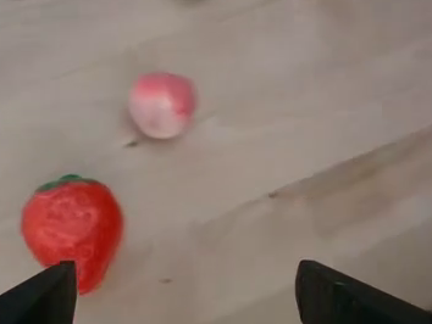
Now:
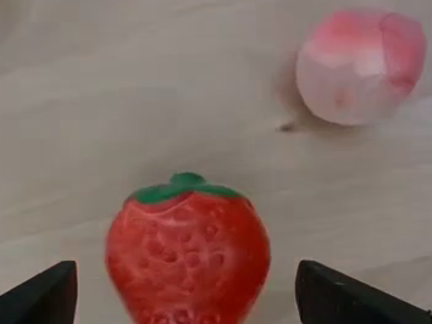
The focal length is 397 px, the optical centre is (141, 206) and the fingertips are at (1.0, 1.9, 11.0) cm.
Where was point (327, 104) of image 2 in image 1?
[149, 127]
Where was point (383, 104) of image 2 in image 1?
[176, 124]
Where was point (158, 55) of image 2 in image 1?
[43, 103]
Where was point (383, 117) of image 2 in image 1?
[183, 132]
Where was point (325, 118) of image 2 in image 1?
[150, 135]
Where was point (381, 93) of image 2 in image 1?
[173, 118]
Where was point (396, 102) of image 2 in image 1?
[182, 123]
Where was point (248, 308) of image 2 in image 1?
[113, 247]
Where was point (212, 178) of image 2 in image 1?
[85, 175]
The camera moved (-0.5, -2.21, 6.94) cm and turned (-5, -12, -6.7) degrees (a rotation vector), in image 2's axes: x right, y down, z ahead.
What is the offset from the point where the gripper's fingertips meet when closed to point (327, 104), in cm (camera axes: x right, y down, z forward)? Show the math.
Match in image 1: (149, 127)
Lens distortion: small
With the camera's turn undone = (149, 127) rotated by (5, 12, 6.7) degrees = (247, 94)
Disparity in x = 247 - 327 = -80 px
Pixels from centre = 247 - 141 = 106 px
Depth = (focal length * move right - pixels from centre * move ahead) / disparity = (397 * (-0.5) - 106 * 6.94) / (-80) = (-198.5 - 735.64) / (-80) = -934.14 / (-80) = 11.7 cm
Right of the camera = (x - centre x) * depth / focal length = (327 - 141) * 11.7 / 397 = 5.5 cm
Down from the camera = (y - centre y) * depth / focal length = (104 - 206) * 11.7 / 397 = -3.0 cm
From the fingertips = (right, down, depth) - fingertips = (5.5, -3.0, 11.7) - (1.0, 1.9, 11.0) = (4.5, -4.9, 0.7) cm
Is that point where the fingertips would close? no
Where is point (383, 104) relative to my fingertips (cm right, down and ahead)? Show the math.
Match in image 1: (176, 124)
Lens distortion: small
With the camera's turn undone = (176, 124) rotated by (5, 12, 6.7) degrees = (277, 93)
Disparity in x = 277 - 383 = -106 px
Pixels from centre = 277 - 141 = 136 px
Depth = (focal length * move right - pixels from centre * move ahead) / disparity = (397 * (-0.5) - 136 * 6.94) / (-106) = (-198.5 - 943.84) / (-106) = -1142.34 / (-106) = 10.8 cm
Right of the camera = (x - centre x) * depth / focal length = (383 - 141) * 10.8 / 397 = 6.6 cm
Down from the camera = (y - centre y) * depth / focal length = (104 - 206) * 10.8 / 397 = -2.8 cm
From the fingertips = (right, down, depth) - fingertips = (6.6, -2.8, 10.8) - (1.0, 1.9, 11.0) = (5.6, -4.7, -0.2) cm
Is that point where the fingertips would close? no
